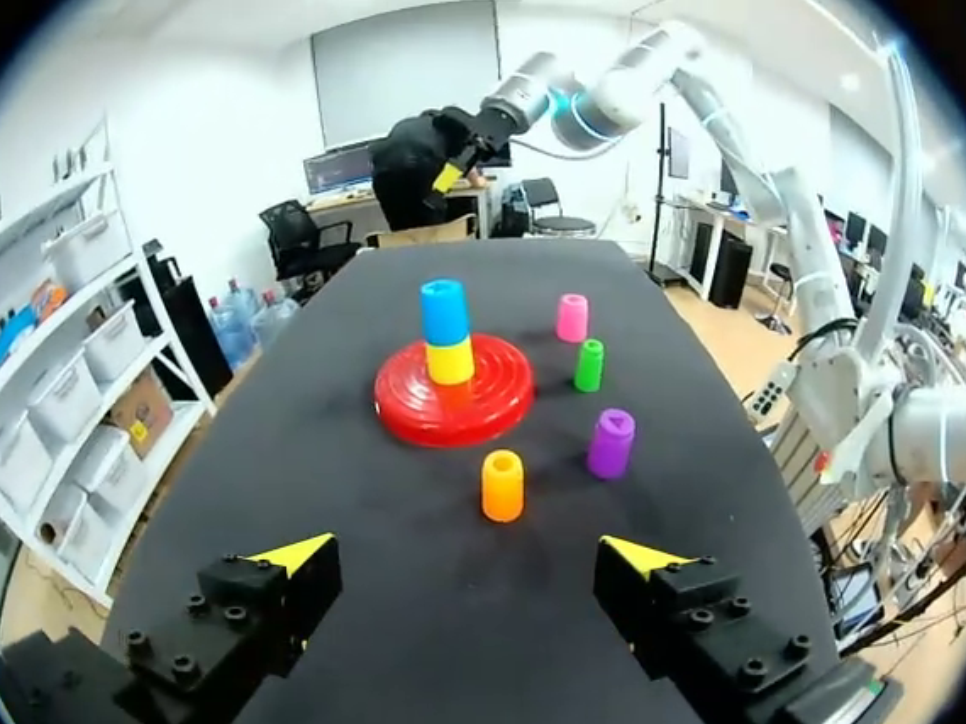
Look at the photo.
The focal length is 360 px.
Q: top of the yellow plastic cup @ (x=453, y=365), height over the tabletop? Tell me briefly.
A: Its top is 0.061 m up.
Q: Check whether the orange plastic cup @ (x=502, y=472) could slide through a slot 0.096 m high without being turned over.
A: Yes.
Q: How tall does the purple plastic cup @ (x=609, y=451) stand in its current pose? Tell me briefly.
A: It's 0.052 m tall.
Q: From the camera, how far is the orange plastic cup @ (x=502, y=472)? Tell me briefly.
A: That's 0.242 m.
